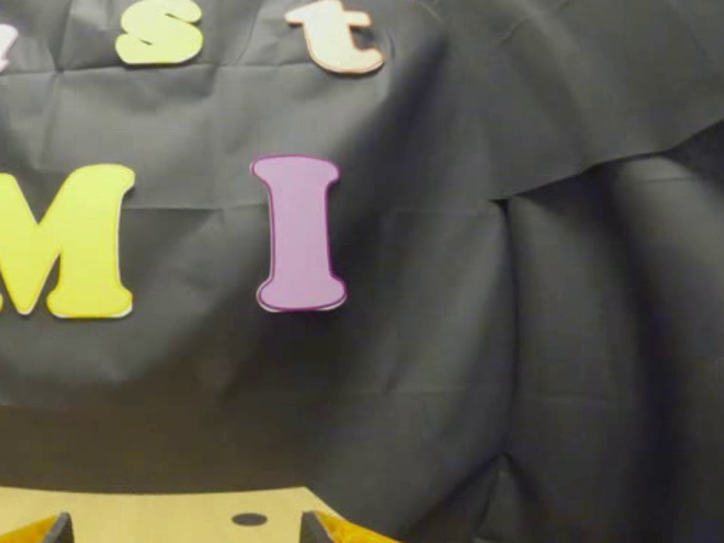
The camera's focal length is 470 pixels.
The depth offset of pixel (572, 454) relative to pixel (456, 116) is -0.309 m.
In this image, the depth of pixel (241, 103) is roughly 0.895 m.
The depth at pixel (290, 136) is 0.882 m.
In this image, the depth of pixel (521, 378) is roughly 0.842 m.
